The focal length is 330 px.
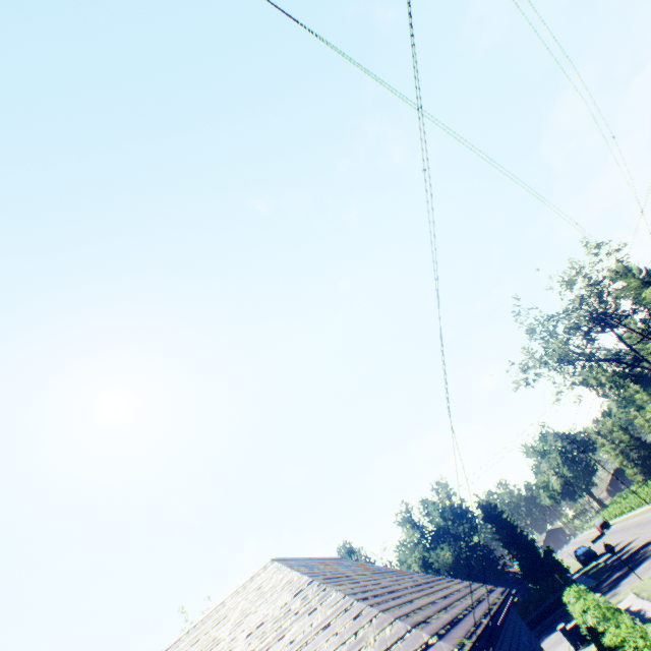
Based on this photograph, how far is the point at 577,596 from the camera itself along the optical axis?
1439 cm

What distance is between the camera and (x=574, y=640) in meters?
16.6

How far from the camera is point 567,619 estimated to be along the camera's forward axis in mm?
23172

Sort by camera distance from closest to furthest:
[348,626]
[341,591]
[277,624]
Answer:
[348,626]
[341,591]
[277,624]

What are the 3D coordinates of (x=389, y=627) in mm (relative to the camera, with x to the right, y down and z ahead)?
(1028, 4879, 5266)

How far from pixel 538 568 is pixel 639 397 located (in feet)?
221

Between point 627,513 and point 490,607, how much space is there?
234ft

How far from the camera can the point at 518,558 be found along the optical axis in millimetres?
32719

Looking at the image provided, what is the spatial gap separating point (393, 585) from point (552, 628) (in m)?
26.5

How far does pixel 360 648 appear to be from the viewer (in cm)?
532

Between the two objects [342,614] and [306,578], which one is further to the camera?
[306,578]

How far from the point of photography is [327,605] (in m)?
6.84

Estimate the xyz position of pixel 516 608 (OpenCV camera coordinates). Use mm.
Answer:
(17542, 26055, 29938)

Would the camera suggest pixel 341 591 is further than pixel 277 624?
No

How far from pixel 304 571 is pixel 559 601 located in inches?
1298

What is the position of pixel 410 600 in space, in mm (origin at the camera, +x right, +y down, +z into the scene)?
(1839, 5957, 7047)

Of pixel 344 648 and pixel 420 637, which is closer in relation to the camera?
pixel 420 637

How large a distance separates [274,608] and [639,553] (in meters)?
31.4

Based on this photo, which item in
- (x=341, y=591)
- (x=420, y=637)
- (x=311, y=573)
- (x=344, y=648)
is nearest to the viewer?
(x=420, y=637)

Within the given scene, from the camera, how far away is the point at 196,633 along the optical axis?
10375mm

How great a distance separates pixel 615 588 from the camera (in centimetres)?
2105

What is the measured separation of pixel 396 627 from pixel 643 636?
553cm

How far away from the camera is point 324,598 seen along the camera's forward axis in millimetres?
7098
